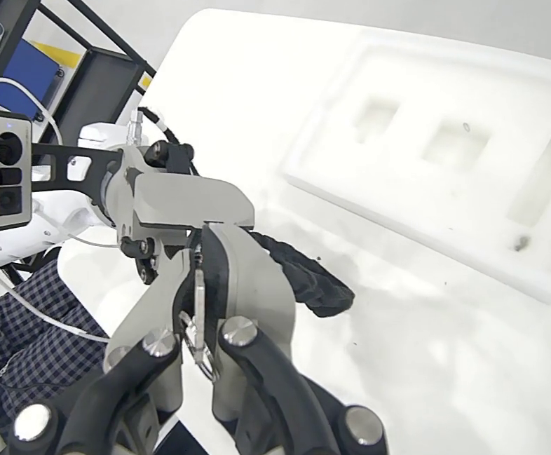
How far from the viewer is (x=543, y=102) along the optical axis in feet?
1.207

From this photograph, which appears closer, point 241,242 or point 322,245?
point 241,242

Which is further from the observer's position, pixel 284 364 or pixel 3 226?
pixel 3 226

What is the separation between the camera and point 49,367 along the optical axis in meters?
0.603

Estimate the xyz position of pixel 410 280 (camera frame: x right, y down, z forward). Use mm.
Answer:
(146, 59, 393)

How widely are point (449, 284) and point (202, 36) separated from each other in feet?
1.909

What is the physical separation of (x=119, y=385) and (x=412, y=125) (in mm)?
420

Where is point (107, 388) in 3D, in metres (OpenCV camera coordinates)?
(-0.034, 0.033, 0.062)

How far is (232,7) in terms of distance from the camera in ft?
5.263

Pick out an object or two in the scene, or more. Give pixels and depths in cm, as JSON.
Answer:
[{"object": "thin metal key", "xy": [198, 306], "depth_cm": 10.9}]

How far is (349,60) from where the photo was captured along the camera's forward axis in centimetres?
46.1

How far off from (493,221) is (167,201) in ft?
1.077

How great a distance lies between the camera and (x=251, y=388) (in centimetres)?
7.8

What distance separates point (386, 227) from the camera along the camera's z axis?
1.352 ft

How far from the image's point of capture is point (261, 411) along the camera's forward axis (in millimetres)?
74

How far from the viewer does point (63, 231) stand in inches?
12.34

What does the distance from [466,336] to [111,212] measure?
0.359m

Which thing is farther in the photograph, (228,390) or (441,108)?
(441,108)
